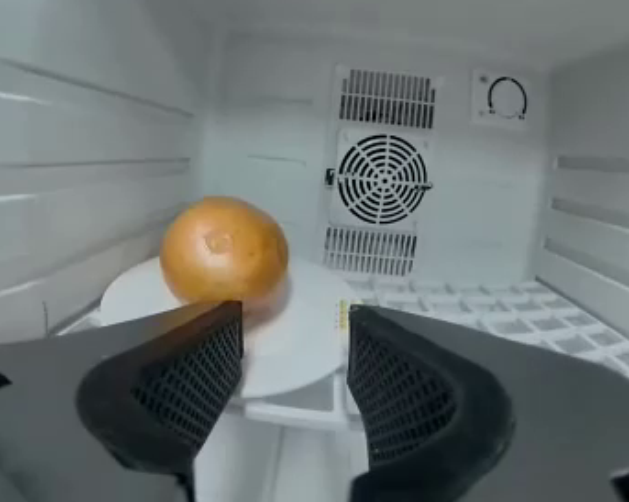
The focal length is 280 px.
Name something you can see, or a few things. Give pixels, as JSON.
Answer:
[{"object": "white plate", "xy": [307, 354]}, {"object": "orange", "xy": [226, 251]}]

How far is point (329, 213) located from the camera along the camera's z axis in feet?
0.859

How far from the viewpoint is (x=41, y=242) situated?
95 mm

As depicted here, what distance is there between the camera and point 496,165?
0.788ft

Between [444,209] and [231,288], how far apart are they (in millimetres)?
216

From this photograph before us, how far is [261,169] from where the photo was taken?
25.2 centimetres

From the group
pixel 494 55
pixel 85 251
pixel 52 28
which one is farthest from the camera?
pixel 494 55

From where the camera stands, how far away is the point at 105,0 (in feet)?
0.256

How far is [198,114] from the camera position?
220mm

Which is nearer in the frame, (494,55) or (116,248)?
(116,248)

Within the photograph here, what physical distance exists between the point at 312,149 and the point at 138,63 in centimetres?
16.3

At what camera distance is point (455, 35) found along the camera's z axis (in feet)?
0.569

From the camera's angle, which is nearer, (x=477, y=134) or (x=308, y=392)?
(x=308, y=392)

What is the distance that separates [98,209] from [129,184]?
33mm

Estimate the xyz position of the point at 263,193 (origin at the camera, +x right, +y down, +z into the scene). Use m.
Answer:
(-0.049, -0.055, 0.259)

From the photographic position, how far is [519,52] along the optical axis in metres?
0.174

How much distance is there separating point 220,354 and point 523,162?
12.02 inches

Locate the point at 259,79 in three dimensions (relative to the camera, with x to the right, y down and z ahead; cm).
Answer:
(-5.1, -16.0, 22.3)
